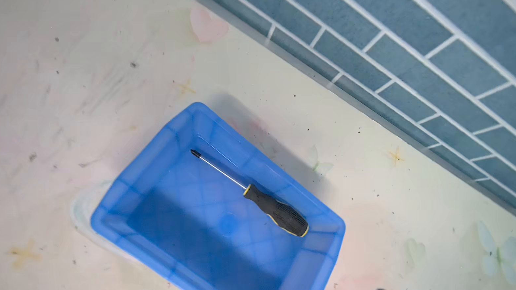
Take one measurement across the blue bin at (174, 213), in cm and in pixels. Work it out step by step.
True span ≈ 20.3 cm
Edges: (136, 158), (323, 289)
Apparent span = √((323 - 136)² + (289 - 158)²) = 228 px
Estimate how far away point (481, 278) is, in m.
0.366
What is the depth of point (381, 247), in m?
0.312
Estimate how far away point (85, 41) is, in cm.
25.1
